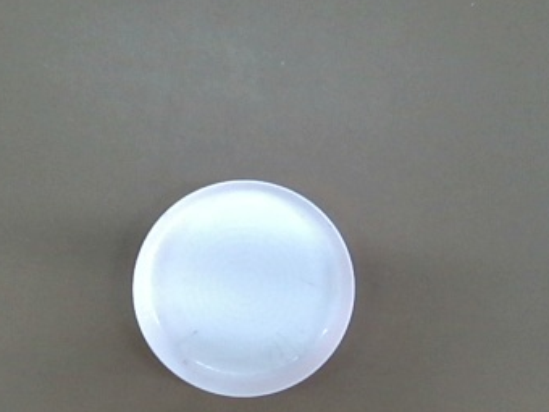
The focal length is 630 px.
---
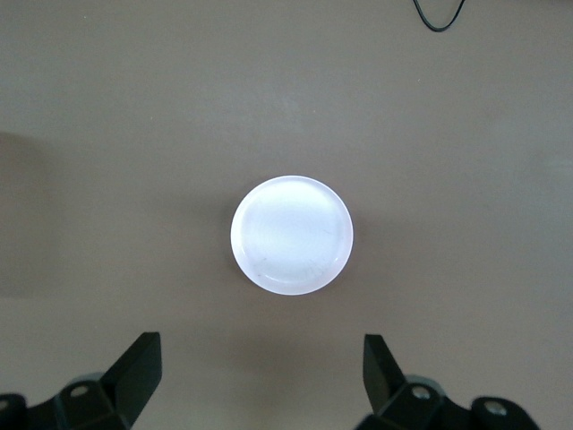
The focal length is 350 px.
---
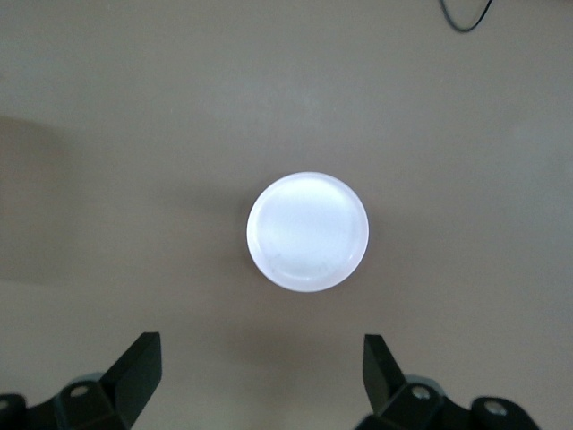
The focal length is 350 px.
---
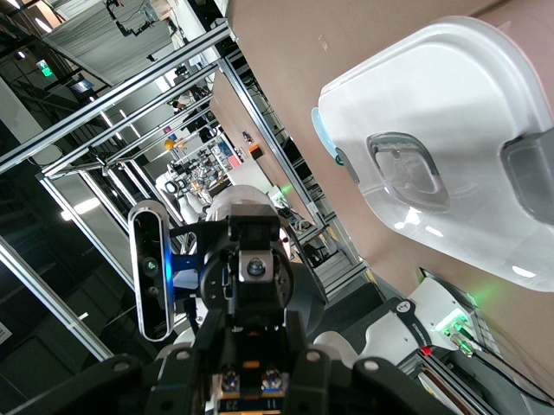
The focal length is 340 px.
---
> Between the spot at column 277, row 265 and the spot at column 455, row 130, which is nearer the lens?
The spot at column 277, row 265
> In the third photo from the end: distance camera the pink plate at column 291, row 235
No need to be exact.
21 inches
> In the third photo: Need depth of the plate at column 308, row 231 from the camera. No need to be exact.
21 inches
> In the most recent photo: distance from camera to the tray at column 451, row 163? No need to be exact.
11 inches
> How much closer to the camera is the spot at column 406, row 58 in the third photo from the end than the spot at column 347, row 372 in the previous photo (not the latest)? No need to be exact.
3 inches
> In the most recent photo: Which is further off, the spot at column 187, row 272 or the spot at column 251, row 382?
The spot at column 187, row 272
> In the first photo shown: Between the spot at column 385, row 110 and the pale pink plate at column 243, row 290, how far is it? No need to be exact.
7 inches
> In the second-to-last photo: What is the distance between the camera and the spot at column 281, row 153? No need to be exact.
21 inches
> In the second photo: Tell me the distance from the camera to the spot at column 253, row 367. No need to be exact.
23 inches
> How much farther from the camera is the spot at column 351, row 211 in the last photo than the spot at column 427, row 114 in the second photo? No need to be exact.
29 inches
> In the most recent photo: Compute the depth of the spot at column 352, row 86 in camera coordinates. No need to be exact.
14 inches
